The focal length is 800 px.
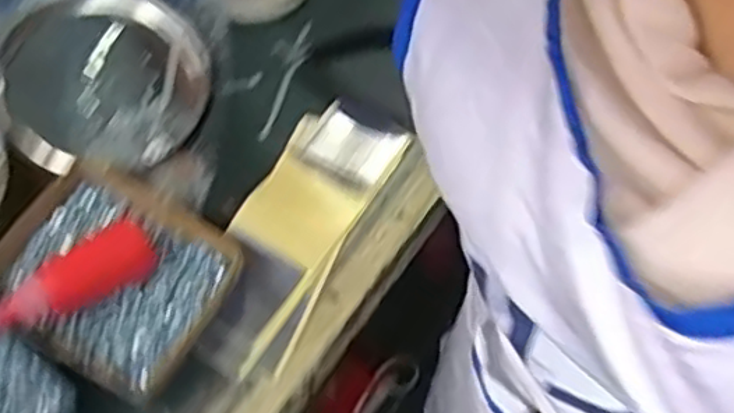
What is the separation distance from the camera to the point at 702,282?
186 millimetres

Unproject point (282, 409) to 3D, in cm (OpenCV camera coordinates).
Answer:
(-6.3, 14.9, 59.5)

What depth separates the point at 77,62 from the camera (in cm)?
72.8

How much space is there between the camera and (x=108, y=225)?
2.125 ft

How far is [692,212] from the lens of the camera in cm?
18.6

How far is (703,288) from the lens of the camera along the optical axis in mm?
186

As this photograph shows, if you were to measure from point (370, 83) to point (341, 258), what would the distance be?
0.631 feet

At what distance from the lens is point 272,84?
75.5 centimetres

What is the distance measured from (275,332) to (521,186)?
0.416 metres

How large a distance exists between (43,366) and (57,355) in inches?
1.00

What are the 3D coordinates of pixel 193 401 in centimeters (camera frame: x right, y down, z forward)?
(-13.0, 14.5, 60.0)

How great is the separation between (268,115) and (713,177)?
582 mm

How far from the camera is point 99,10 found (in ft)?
2.421

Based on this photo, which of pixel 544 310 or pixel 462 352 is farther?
pixel 462 352

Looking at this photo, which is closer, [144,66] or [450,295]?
[144,66]

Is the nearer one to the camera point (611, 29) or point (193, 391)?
point (611, 29)

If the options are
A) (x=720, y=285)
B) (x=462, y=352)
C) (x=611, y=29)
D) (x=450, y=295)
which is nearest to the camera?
(x=720, y=285)

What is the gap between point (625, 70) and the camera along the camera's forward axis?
20.4 centimetres

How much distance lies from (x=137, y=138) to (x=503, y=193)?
524 millimetres

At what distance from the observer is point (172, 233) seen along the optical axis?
2.142 feet

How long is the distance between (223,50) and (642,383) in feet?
1.993

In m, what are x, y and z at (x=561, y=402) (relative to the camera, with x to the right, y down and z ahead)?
(0.074, 0.074, 0.312)

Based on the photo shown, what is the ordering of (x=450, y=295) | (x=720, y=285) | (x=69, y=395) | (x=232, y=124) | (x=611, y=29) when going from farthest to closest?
(x=450, y=295), (x=232, y=124), (x=69, y=395), (x=611, y=29), (x=720, y=285)
